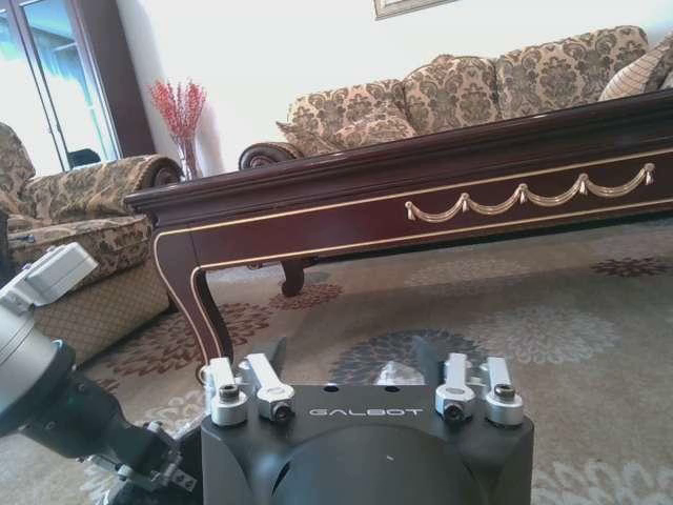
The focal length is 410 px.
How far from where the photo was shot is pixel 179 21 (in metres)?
2.88

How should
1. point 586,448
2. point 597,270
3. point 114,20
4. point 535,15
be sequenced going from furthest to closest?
1. point 114,20
2. point 535,15
3. point 597,270
4. point 586,448

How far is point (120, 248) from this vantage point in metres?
1.35

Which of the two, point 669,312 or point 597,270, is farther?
point 597,270

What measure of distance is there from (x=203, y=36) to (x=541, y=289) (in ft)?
9.09

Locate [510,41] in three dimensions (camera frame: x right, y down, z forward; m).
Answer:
(1.113, -1.327, 2.535)

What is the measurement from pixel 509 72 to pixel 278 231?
2050mm

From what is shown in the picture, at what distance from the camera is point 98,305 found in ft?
4.32

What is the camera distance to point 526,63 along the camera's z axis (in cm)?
227.8

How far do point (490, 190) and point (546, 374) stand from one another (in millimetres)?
388

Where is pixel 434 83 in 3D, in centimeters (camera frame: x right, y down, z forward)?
(60.8, -100.9, 241.1)

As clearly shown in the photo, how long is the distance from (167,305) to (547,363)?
1381 mm

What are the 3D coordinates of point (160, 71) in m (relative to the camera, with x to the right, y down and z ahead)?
(-1.248, -1.346, 2.989)

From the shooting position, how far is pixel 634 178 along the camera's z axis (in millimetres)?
756

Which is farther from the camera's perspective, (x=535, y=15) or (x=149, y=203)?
(x=535, y=15)

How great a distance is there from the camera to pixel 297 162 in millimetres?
839

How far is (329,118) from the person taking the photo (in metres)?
2.53

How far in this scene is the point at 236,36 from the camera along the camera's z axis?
283.5 centimetres

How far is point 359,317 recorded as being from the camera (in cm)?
132.9

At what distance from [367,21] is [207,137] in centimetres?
137.6

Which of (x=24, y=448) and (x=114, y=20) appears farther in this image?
(x=114, y=20)

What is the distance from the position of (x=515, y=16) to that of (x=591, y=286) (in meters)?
2.04

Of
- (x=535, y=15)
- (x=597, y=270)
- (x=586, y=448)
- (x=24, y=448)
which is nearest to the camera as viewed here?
(x=586, y=448)
